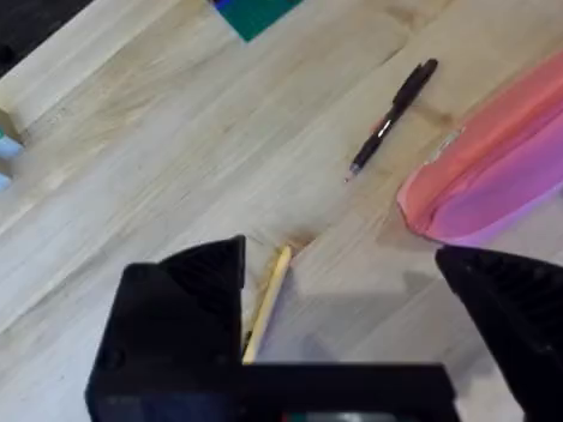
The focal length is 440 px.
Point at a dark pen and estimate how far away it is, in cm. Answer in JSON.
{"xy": [423, 72], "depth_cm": 41.2}
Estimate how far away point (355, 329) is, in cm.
37.4
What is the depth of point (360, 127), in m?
0.419
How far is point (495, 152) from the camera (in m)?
0.300
